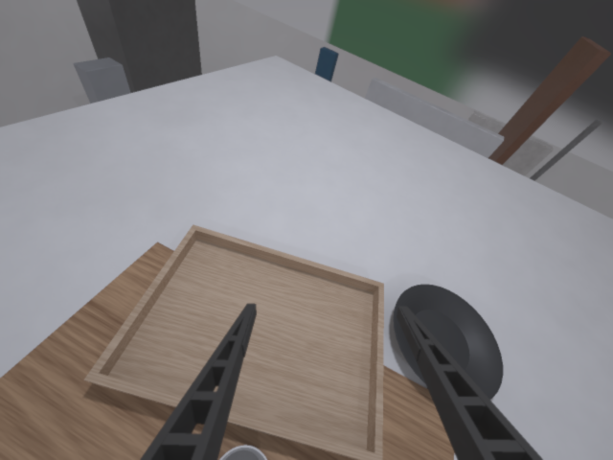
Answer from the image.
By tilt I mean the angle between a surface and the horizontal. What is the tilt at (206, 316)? 0°
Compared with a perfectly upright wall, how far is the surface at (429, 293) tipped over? 64°
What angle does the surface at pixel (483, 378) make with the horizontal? 27°
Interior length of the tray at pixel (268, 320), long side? 25.1 cm
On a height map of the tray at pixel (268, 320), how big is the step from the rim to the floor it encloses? 1.9 cm
